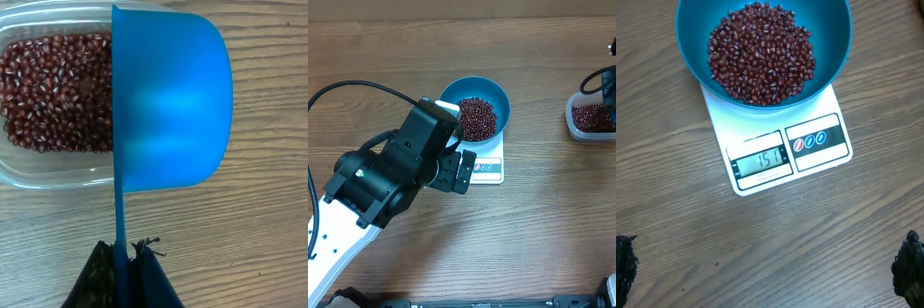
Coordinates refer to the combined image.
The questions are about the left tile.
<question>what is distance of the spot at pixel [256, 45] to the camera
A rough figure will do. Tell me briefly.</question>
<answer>The spot at pixel [256, 45] is at a depth of 12 in.</answer>
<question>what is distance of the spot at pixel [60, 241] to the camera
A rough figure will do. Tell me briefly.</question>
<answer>The spot at pixel [60, 241] is at a depth of 12 in.</answer>
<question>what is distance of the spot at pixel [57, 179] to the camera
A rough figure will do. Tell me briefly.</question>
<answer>The spot at pixel [57, 179] is at a depth of 8 in.</answer>
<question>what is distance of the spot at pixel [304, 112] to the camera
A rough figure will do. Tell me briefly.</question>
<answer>The spot at pixel [304, 112] is at a depth of 13 in.</answer>
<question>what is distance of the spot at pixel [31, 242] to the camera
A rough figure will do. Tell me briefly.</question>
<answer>The spot at pixel [31, 242] is at a depth of 11 in.</answer>
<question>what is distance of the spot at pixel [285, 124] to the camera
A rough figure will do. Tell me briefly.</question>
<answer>The spot at pixel [285, 124] is at a depth of 13 in.</answer>
